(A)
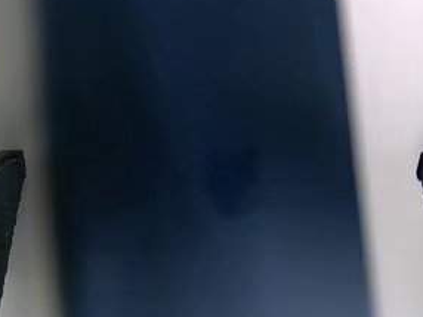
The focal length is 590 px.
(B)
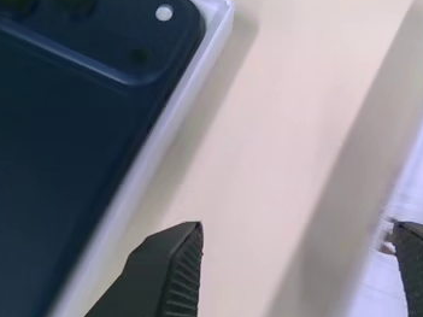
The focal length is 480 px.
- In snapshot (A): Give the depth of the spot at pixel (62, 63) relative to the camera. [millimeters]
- Depth: 98 millimeters.
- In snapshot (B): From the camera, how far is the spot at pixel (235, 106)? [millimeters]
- Close to 184 millimeters.
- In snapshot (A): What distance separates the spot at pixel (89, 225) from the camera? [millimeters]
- Somewhere near 98 millimeters.
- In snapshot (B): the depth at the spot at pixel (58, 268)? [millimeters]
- It's 156 millimeters away.
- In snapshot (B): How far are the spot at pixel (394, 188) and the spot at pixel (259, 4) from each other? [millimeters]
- Close to 92 millimeters.
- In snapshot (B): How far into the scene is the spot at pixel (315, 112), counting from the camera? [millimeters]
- Depth: 184 millimeters.
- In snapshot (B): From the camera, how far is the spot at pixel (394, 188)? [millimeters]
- I'd say 169 millimeters.
